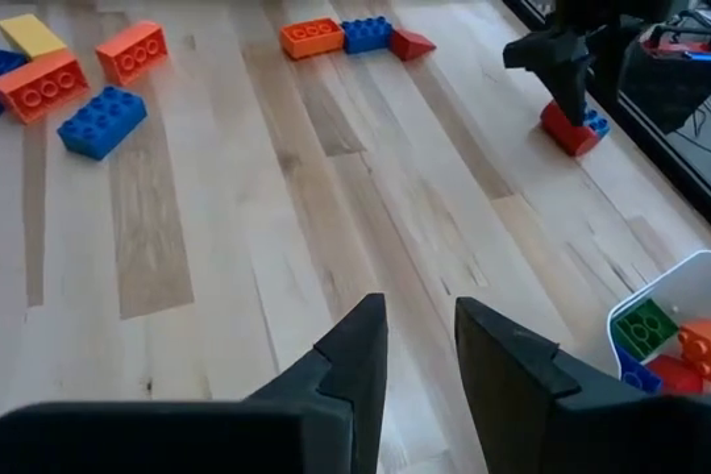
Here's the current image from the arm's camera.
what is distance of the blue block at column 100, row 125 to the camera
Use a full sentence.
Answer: From where the picture was taken, the blue block at column 100, row 125 is about 344 mm away.
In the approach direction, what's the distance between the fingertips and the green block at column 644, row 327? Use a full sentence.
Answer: Along where the gripper points, the separation between its tips and the green block at column 644, row 327 is 181 mm.
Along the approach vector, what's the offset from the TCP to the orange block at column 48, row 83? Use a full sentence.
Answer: For the fingertips to be even with the orange block at column 48, row 83, the arm must advance 291 mm.
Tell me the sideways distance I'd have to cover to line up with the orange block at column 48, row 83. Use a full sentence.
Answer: To line the gripper up with the orange block at column 48, row 83, it needs to move 299 mm left.
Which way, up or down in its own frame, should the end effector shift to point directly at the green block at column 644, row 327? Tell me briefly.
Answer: It's down.
